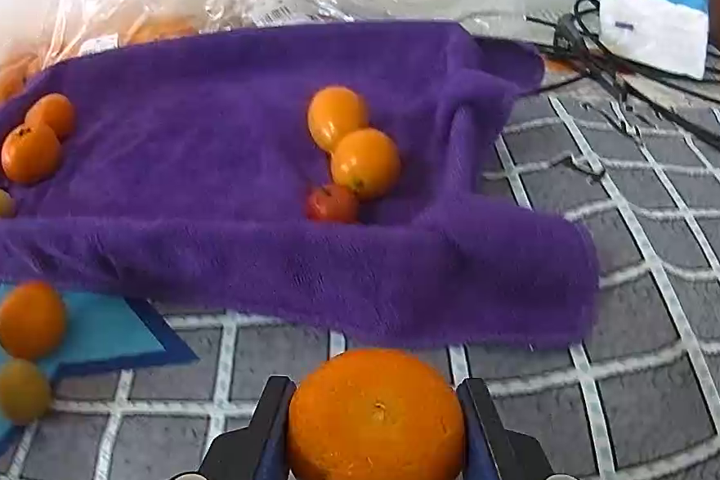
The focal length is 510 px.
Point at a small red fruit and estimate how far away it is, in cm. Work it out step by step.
Position in the image: (332, 203)
Edges: (307, 201), (357, 204)
Size in the image = √((357 − 307)² + (204 − 201)²) = 50 px
True size ≈ 2.1 cm
Depth = focal length × true size / size in the image = 510 × 2.1 / 50 = 21.4 cm
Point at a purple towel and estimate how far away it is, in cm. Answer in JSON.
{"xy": [191, 165], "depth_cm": 26.0}
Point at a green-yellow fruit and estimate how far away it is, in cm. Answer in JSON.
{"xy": [19, 387], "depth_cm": 15.2}
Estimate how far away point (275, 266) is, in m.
0.176
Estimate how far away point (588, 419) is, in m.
0.148
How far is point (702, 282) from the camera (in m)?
0.180
